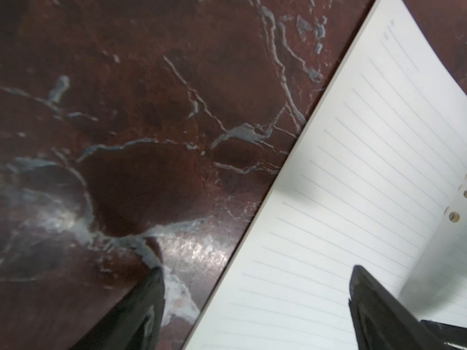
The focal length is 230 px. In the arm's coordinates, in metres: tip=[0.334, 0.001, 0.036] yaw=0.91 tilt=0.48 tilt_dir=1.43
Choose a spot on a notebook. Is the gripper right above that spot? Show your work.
Notebook: pixel (397, 193)
Where the gripper would land: (241, 247)
Error right in the image ≈ 0.109 m
Error up in the image ≈ 0.008 m
Image right, in the arm's axes = (cos(yaw), sin(yaw)) = (cos(0.91), sin(0.91)) = (0.614, 0.790)
Image up, in the arm's axes = (-sin(yaw), cos(yaw)) = (-0.790, 0.614)
Move = error right × image right + error up × image up = 0.109 × (0.614, 0.790) + 0.008 × (-0.790, 0.614) = (0.061, 0.091) m
Goal = tip + move = (0.334, 0.001) + (0.061, 0.091) = (0.395, 0.092) m
Length of the move = √(0.061² + 0.091²) = 0.110 m
Lined up (within 0.02 m)? 0.110 ≥ 0.02, so no
